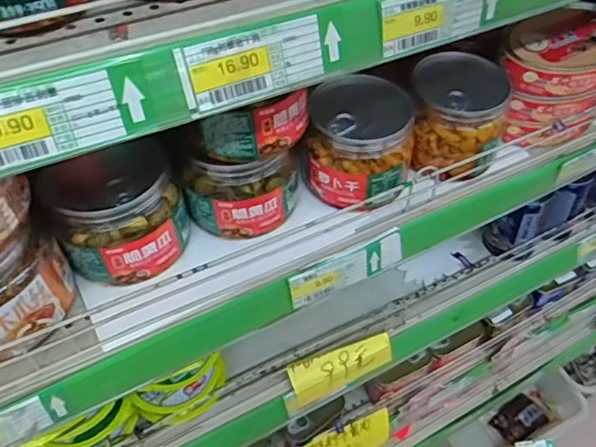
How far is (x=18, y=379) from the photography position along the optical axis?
0.446 metres

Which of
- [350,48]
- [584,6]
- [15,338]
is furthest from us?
[584,6]

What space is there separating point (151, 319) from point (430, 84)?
0.324 m

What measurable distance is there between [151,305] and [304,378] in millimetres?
252

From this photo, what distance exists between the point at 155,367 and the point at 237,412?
0.196 meters

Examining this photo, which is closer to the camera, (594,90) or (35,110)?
(35,110)

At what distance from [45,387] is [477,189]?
41.6cm

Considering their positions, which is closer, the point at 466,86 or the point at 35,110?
the point at 35,110

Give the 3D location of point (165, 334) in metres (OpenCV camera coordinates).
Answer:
(-0.107, 0.091, 0.484)

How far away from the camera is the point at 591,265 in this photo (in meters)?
0.967

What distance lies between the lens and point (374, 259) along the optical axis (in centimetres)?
53.2

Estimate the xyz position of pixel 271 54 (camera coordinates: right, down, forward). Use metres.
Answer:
(-0.014, -0.095, 0.319)

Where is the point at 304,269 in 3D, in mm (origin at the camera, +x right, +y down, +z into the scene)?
(7, 40, 507)

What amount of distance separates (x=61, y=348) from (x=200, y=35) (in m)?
0.281

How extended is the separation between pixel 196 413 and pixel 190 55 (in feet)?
1.413

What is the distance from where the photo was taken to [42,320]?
0.432 metres

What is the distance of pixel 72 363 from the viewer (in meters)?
0.456

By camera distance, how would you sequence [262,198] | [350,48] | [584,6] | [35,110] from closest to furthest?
[35,110] → [350,48] → [262,198] → [584,6]

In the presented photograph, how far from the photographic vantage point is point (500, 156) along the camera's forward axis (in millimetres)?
580

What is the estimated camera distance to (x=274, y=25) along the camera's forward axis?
0.312 m

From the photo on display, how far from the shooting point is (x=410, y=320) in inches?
28.36

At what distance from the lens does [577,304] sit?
1.011 metres

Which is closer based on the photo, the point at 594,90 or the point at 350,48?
the point at 350,48
